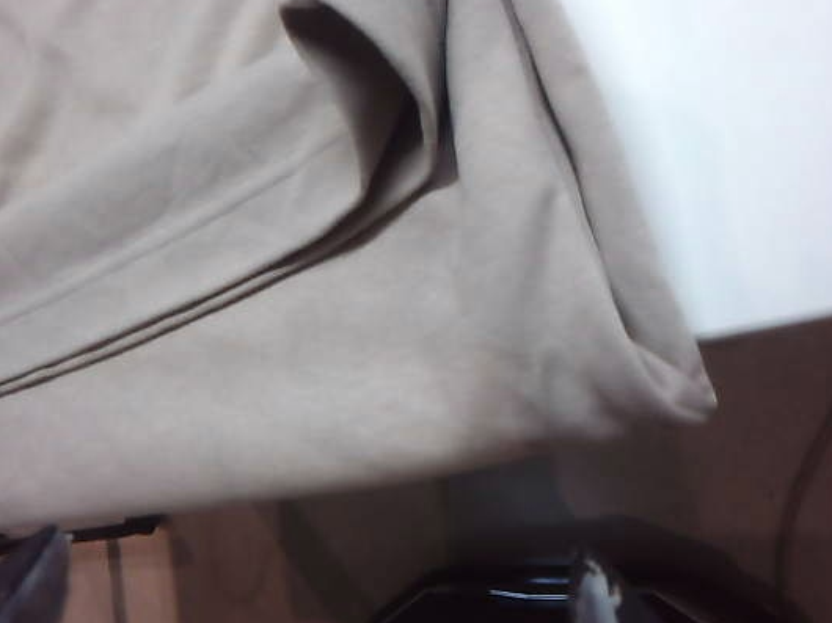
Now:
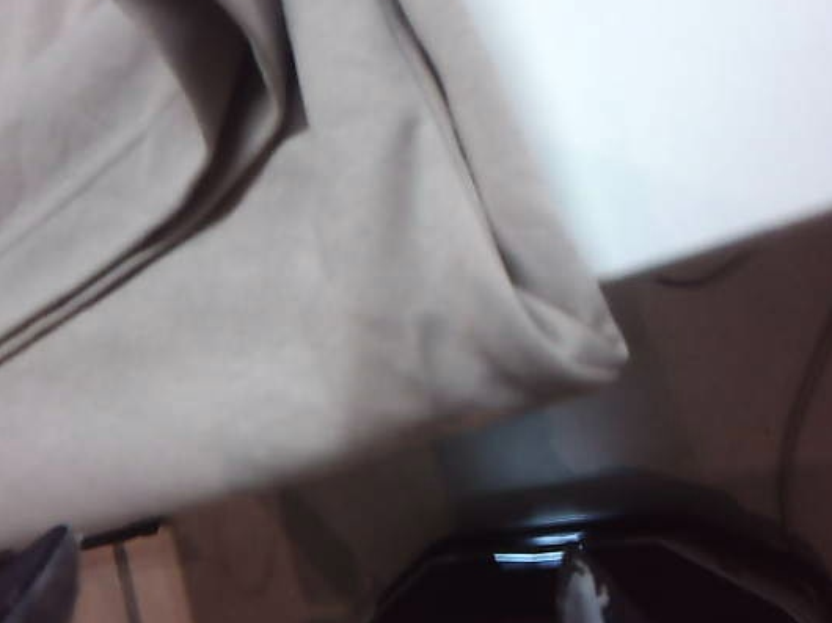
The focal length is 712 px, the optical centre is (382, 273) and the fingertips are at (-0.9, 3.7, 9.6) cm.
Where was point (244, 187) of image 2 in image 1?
[380, 226]
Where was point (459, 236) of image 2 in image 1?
[585, 291]
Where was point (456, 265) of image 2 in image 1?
[580, 315]
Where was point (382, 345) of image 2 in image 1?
[509, 373]
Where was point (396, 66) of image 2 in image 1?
[542, 147]
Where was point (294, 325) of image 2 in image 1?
[419, 348]
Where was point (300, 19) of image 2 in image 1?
[464, 101]
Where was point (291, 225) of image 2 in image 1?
[425, 263]
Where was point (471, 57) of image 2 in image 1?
[607, 147]
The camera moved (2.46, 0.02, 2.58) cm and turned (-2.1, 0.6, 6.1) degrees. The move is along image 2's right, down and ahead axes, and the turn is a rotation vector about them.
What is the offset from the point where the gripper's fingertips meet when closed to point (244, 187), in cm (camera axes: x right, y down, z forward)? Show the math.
In image 1: (380, 226)
Lens distortion: small
Corrected for the turn = (380, 226) rotated by (2.1, -0.6, -6.1) degrees = (366, 201)
Disparity in x = 366 − 244 = 122 px
Pixels from centre = 366 − 382 = -16 px
Depth = (focal length × move right − pixels from centre × move ahead) / disparity = (712 × 2.46 − (-16) × 2.58) / 122 = (1751.52 − (-41.28)) / 122 = 1792.8 / 122 = 14.7 cm
Right of the camera = (x − centre x) × depth / focal length = (244 − 382) × 14.7 / 712 = -2.8 cm
Down from the camera = (y − centre y) × depth / focal length = (187 − 273) × 14.7 / 712 = -1.8 cm
Offset = (right, down, depth) − fingertips = (-2.8, -1.8, 14.7) − (-0.9, 3.7, 9.6) = (-1.9, -5.5, 5.1) cm
If I closed now, would that point be between the fingertips? no
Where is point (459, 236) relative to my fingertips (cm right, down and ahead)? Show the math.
In image 1: (585, 291)
Lens distortion: small
Corrected for the turn = (585, 291) rotated by (2.1, -0.6, -6.1) degrees = (576, 244)
Disparity in x = 576 − 459 = 117 px
Pixels from centre = 576 − 382 = 194 px
Depth = (focal length × move right − pixels from centre × move ahead) / disparity = (712 × 2.46 − 194 × 2.58) / 117 = (1751.52 − 500.52) / 117 = 1251 / 117 = 10.7 cm
Right of the camera = (x − centre x) × depth / focal length = (459 − 382) × 10.7 / 712 = 1.2 cm
Down from the camera = (y − centre y) × depth / focal length = (236 − 273) × 10.7 / 712 = -0.6 cm
Offset = (right, down, depth) − fingertips = (1.2, -0.6, 10.7) − (-0.9, 3.7, 9.6) = (2.1, -4.3, 1.1) cm
If I closed now, would that point be between the fingertips? no
